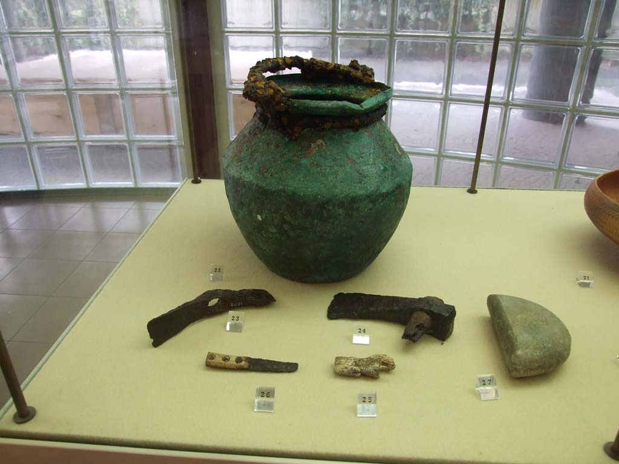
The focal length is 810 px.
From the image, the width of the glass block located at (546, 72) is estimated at 0.21 m.
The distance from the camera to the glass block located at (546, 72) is 2.47 m.
